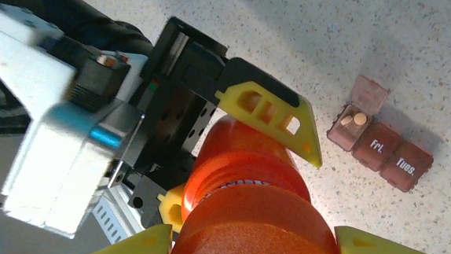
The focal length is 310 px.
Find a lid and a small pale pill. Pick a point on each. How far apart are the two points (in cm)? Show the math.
Lid: pixel (369, 96), depth: about 25.0 cm
Small pale pill: pixel (360, 118), depth: about 27.6 cm
Offset across the image: about 1.7 cm
Depth offset = 27.6 - 25.0 = 2.6 cm
Total distance = sqrt(offset across the image^2 + depth offset^2) = sqrt(1.7^2 + 2.6^2) = 3.1 cm
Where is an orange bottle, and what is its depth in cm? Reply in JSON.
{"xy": [255, 251], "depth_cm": 7.7}
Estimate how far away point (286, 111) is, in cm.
14.8
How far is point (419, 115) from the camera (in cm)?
27.0
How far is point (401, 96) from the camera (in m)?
0.275
